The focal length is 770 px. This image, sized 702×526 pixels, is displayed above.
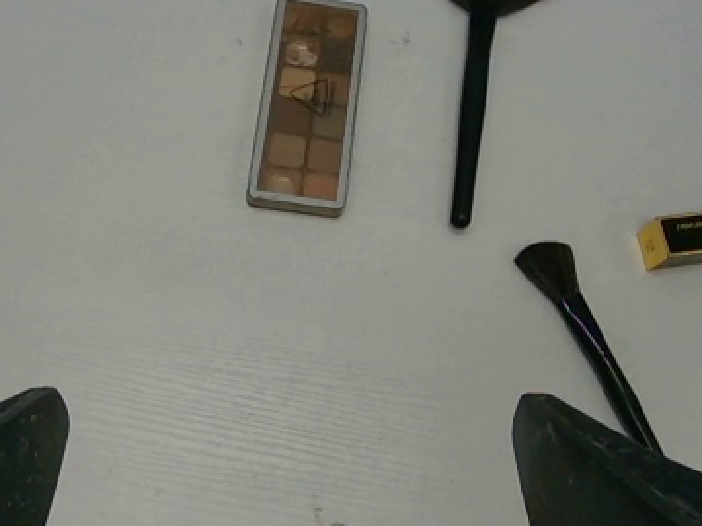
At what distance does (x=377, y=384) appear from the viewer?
0.372m

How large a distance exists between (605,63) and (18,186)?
1.094ft

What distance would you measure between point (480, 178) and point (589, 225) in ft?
0.208

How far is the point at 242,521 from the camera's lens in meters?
0.342

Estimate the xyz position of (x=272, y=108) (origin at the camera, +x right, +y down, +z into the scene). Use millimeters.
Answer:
(-43, -83, 414)

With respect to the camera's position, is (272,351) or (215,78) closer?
(272,351)

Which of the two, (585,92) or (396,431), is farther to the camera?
(585,92)

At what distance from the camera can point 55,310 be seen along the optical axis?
1.201 ft

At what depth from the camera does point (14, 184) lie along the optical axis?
1.269 ft

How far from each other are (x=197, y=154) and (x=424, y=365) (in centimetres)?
16.1

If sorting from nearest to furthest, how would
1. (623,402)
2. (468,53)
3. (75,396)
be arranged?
1. (75,396)
2. (623,402)
3. (468,53)

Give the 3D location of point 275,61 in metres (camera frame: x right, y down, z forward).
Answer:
(-0.041, -0.110, 0.424)

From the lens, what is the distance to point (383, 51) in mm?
440

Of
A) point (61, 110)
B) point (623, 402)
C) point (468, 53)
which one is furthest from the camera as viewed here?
point (468, 53)

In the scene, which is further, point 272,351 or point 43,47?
point 43,47

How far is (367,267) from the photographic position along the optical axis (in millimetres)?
393

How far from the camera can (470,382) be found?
378 mm

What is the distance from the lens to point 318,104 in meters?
0.418

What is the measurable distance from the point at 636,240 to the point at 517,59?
0.123 metres

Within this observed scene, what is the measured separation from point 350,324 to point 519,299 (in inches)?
3.52

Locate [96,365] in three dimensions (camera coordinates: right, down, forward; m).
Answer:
(-0.123, 0.049, 0.359)

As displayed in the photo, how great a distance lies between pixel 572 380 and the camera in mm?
384

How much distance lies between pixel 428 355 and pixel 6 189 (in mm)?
231
